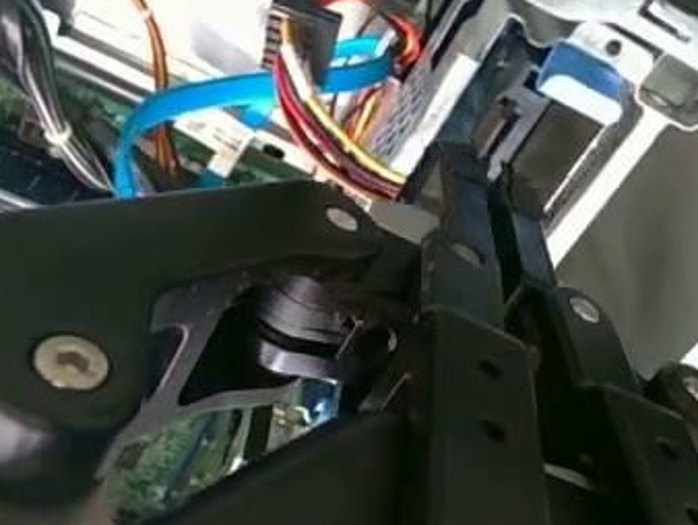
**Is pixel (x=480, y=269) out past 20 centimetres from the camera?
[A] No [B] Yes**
A

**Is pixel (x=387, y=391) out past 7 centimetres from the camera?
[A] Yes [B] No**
A

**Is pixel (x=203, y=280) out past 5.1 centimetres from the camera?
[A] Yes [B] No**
A

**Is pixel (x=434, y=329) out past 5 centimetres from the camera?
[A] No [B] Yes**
B

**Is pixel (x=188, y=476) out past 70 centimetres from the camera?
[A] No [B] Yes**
A

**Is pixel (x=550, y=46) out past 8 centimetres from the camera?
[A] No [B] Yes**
B

